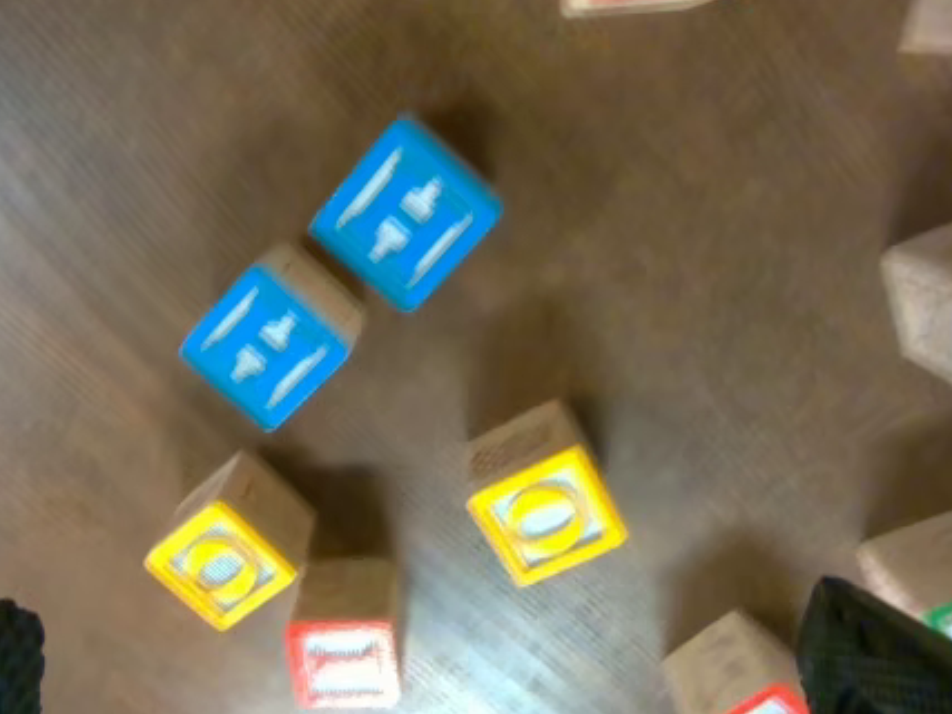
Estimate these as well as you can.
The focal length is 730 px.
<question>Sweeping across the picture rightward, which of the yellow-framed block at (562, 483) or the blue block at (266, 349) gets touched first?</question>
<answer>The blue block</answer>
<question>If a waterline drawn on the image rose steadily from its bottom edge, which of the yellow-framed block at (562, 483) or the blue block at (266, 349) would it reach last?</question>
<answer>The blue block</answer>
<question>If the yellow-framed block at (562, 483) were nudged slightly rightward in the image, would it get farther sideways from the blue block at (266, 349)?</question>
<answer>Yes</answer>
